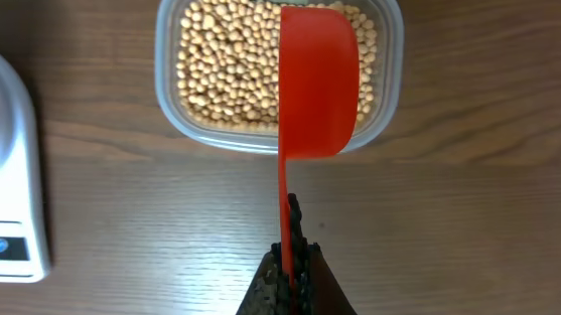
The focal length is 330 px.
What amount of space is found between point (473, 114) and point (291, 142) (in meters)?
0.237

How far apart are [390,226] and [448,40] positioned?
17.0cm

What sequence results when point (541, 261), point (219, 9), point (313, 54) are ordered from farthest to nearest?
point (541, 261) > point (219, 9) > point (313, 54)

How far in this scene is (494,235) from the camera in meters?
0.295

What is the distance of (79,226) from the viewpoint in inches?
12.00

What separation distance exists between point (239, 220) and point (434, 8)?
0.250m

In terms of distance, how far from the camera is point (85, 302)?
12.37 inches

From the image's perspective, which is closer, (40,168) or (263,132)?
(263,132)

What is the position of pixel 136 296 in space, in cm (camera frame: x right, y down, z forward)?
(-13.8, 13.3, 31.2)

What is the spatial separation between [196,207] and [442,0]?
27.9 centimetres

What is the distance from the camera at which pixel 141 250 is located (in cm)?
30.6

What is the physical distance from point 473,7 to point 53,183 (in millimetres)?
401

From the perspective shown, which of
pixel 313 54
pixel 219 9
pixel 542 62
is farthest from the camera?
pixel 542 62

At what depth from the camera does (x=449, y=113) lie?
282mm

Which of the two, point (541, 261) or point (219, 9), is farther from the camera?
point (541, 261)

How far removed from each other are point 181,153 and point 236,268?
0.118m

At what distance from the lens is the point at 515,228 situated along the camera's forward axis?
29.3 cm

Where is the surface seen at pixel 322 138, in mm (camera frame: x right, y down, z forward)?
(15, -7, 116)

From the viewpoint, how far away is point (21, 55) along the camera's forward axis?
0.286m

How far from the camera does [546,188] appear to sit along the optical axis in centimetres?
28.8

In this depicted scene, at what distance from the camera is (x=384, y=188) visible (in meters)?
0.292

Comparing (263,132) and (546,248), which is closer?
(263,132)

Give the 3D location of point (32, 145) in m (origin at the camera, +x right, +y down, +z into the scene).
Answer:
(-0.215, -0.010, 0.282)
